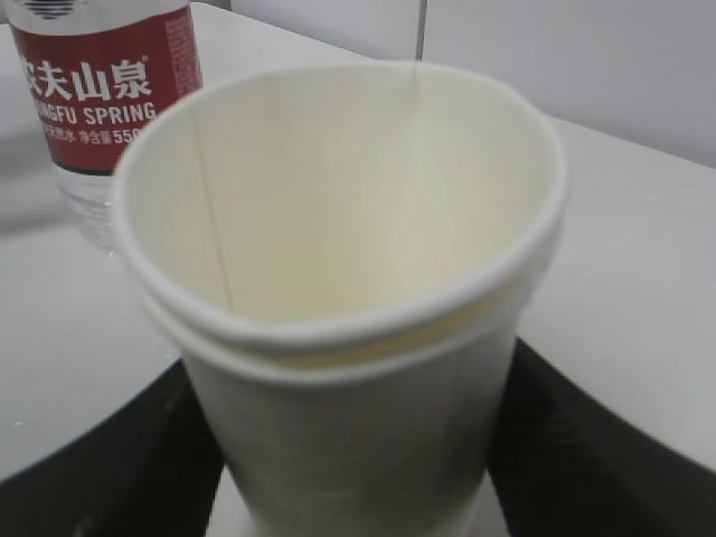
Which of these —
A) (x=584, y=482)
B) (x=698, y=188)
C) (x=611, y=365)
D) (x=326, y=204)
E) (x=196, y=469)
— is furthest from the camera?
(x=698, y=188)

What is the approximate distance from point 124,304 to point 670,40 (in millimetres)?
310

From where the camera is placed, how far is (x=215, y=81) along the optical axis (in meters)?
0.436

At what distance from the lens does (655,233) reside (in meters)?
0.240

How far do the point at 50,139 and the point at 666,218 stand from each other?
258mm

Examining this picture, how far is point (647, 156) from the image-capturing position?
0.311m

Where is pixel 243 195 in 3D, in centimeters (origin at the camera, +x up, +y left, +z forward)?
(1.1, 2.4, 11.1)

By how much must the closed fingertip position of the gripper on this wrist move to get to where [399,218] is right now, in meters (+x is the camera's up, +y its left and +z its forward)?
(0.032, -0.010, 0.004)

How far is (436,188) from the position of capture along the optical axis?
4.52 inches

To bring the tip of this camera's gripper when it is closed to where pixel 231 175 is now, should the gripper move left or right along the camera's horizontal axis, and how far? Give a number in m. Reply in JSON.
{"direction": "left", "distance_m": 0.024}

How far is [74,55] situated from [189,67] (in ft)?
0.129

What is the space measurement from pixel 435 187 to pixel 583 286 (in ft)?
0.388

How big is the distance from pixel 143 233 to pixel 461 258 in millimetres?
64

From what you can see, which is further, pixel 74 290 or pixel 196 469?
pixel 74 290

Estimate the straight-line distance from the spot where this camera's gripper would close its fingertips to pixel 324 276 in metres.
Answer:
0.024

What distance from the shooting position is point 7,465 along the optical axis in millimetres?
143

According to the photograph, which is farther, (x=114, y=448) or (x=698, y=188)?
(x=698, y=188)

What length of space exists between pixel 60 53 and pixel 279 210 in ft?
0.376

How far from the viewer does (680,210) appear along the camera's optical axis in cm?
25.8

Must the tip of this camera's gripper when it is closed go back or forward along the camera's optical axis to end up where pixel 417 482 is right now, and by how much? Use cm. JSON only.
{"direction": "back", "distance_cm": 3.4}

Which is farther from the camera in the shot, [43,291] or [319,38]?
[319,38]

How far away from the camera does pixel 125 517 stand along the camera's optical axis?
67 millimetres

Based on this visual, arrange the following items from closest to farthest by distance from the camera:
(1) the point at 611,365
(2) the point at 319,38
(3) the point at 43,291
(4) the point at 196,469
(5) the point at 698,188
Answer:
(4) the point at 196,469
(1) the point at 611,365
(3) the point at 43,291
(5) the point at 698,188
(2) the point at 319,38

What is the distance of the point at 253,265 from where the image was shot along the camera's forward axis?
0.120 metres

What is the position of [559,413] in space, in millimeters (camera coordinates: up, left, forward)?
(-25, -30, 84)

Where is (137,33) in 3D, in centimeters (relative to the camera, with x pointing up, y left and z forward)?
(7.2, 7.5, 18.5)

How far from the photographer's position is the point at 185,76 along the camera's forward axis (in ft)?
0.671
